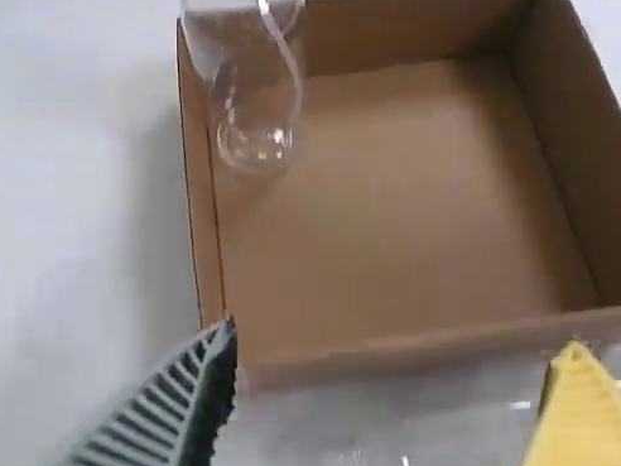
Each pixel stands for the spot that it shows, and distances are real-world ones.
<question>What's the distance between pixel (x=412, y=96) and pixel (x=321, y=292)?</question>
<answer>10.8 cm</answer>
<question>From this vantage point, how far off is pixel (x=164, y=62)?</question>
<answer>28.3 cm</answer>
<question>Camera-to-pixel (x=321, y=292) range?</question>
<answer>23.9 cm</answer>
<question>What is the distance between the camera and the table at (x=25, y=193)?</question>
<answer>25.4 cm</answer>
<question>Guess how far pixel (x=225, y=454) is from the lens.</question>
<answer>21.2 cm</answer>
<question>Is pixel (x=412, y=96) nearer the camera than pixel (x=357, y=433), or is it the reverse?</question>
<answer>pixel (x=357, y=433)</answer>
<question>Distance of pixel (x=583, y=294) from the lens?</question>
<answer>24.0 cm</answer>
